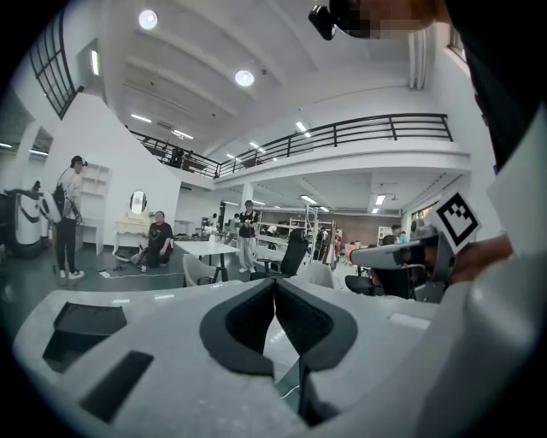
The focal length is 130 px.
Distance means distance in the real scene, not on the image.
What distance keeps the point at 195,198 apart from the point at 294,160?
5.076 metres

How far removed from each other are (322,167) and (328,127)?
4.157ft

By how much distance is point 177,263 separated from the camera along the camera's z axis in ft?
8.072

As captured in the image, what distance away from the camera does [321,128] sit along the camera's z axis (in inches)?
112.96

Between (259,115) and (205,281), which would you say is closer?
(205,281)

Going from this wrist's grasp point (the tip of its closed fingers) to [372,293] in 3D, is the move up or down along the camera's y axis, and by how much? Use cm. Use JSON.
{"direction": "down", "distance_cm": 95.6}

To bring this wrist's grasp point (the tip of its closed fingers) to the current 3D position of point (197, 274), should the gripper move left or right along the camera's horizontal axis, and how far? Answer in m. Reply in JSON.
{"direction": "left", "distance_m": 0.763}

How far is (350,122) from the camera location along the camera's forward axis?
8.059 feet

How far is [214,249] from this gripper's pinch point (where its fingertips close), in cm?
159.4

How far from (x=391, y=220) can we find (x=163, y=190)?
9.358m

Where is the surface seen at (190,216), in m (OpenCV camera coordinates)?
(-4.011, 0.047, 5.514)

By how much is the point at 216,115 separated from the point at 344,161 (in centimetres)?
641.9

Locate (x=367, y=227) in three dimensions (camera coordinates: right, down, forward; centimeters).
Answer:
(483.1, 67.7, 586.6)

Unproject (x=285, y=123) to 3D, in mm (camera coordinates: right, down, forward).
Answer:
(480, -4119, 5086)

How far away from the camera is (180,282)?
176.7 cm

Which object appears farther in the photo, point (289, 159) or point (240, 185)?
point (240, 185)

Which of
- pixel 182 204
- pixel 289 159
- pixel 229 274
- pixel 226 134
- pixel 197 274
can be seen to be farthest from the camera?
pixel 226 134

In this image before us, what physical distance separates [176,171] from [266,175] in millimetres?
3519

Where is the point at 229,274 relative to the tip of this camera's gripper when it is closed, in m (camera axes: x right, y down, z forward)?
(-1.006, 1.265, 2.528)

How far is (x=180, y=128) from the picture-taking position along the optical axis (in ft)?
18.282

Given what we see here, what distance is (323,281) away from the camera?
1.191 m

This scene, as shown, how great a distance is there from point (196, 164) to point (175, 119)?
11.251ft

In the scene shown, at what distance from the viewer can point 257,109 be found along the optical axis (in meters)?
4.553

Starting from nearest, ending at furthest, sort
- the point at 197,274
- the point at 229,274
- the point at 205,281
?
1. the point at 197,274
2. the point at 205,281
3. the point at 229,274

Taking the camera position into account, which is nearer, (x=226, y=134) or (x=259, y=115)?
(x=259, y=115)

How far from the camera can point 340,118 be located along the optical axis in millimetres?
3135

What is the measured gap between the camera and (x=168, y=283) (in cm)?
162.0
